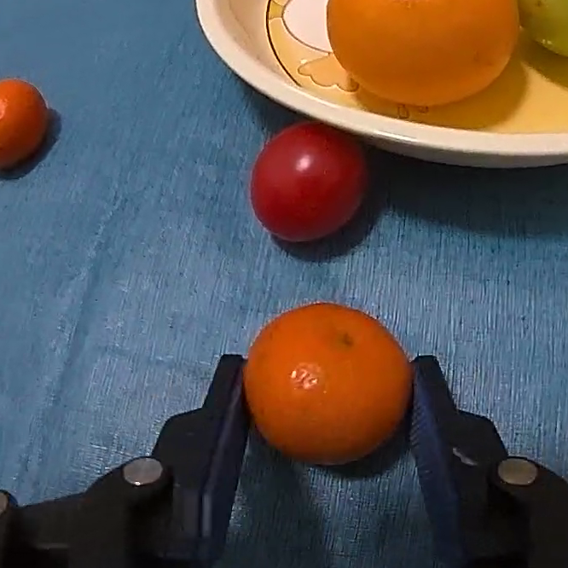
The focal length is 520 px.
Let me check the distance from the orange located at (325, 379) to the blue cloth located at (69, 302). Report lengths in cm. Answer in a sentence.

Taking depth into account, the orange located at (325, 379) and the blue cloth located at (69, 302) are 10.0 cm apart.

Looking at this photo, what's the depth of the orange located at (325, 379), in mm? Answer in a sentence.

The orange located at (325, 379) is at a depth of 101 mm.

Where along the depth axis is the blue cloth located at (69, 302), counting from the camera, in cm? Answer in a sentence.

Measured from the camera, the blue cloth located at (69, 302) is 15.6 cm away.

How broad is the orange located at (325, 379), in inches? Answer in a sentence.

The physical width of the orange located at (325, 379) comes out to 1.4 in.

